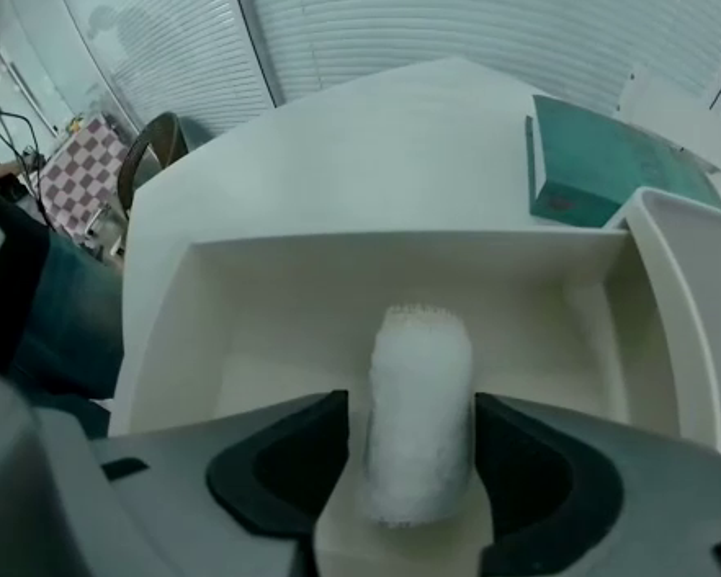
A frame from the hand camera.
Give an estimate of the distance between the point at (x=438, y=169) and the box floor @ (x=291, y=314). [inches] 6 inches
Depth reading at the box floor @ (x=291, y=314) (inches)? 6 inches
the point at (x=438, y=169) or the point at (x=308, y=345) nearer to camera The point at (x=308, y=345)
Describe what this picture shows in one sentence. A gripper with black-tipped jaws is positioned around a white cylindrical roll over an open white bin, with a white table and window blinds behind it.
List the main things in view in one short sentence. In view are a gripper, a white roll, a white open bin, a teal book, a white table, a chair, a checkered cloth and window blinds.
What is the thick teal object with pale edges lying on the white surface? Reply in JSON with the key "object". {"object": "book"}
